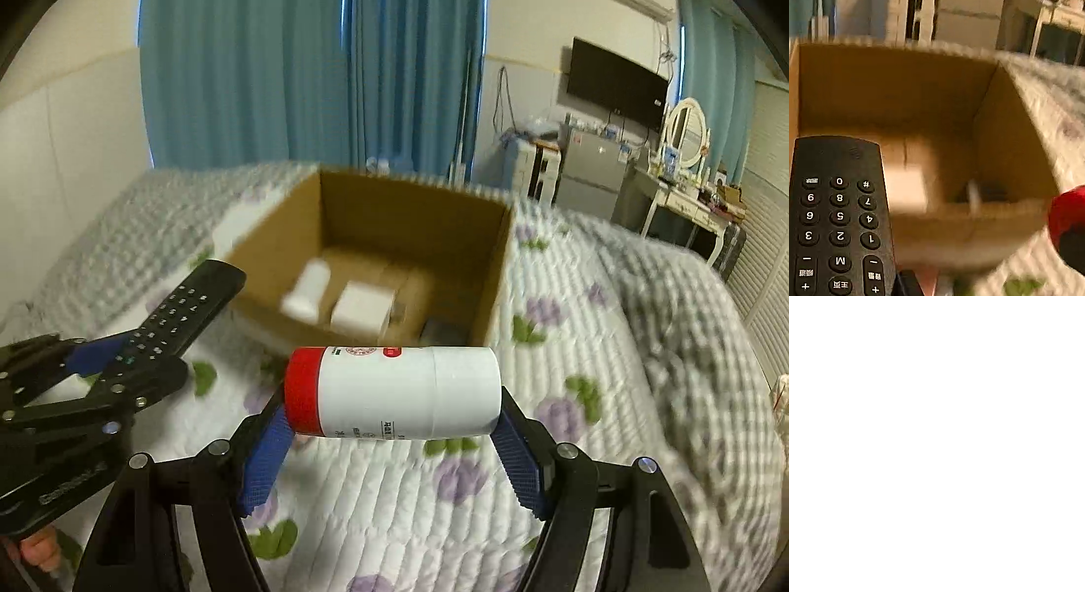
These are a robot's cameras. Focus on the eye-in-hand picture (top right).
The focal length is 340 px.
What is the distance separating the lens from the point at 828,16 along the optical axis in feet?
6.51

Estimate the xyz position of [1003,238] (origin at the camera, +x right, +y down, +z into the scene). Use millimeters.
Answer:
(55, 67, 252)

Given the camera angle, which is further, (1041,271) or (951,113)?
(951,113)

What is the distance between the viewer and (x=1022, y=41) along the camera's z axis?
7.231ft

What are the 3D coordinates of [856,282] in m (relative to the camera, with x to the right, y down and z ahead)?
(-0.025, 0.044, 0.101)

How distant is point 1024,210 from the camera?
22.8 cm

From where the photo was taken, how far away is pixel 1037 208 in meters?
0.23

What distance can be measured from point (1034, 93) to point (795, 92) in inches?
13.53

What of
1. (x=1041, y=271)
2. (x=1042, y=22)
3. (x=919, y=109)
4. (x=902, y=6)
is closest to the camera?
(x=1041, y=271)

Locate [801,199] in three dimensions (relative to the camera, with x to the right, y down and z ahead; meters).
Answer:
(-0.052, 0.020, 0.120)

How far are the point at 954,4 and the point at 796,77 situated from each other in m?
1.64

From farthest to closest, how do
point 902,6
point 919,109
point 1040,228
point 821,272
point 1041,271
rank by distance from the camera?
point 902,6
point 919,109
point 1041,271
point 1040,228
point 821,272

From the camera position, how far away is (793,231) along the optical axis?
10.9 cm

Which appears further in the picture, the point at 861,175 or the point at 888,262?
the point at 861,175

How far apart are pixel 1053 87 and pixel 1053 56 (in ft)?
6.64

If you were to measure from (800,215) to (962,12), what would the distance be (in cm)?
186.2

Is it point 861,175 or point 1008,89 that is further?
point 1008,89

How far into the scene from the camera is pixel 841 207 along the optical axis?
0.402 feet

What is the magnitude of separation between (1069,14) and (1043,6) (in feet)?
0.69

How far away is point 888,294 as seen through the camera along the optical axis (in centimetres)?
10.2

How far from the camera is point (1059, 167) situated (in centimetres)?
38.2

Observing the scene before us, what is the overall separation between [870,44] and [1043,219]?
0.729ft

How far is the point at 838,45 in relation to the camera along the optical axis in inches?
12.00
